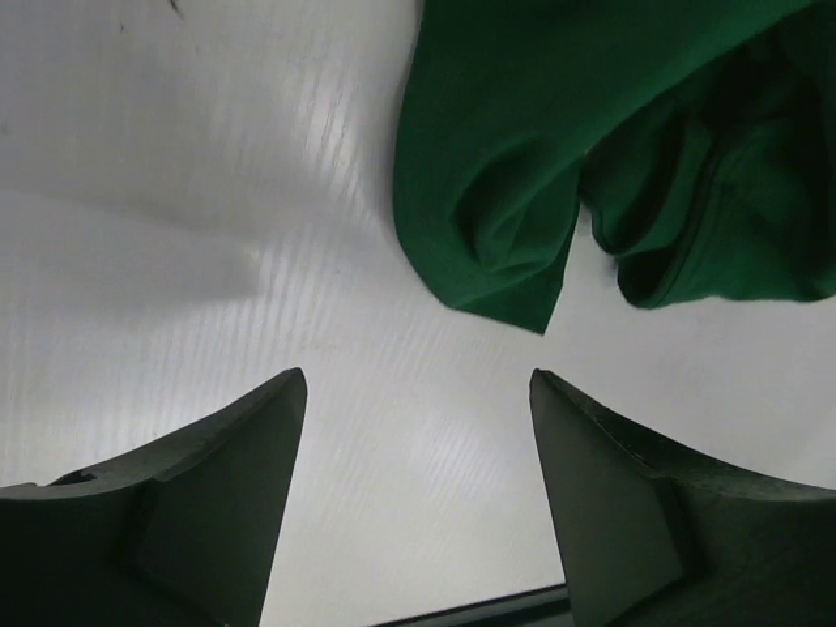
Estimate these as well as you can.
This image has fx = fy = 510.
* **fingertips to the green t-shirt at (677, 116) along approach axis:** 9.3cm.
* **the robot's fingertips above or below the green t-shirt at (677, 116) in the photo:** Below.
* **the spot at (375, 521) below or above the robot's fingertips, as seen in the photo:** Below.
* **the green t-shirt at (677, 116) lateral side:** Right.
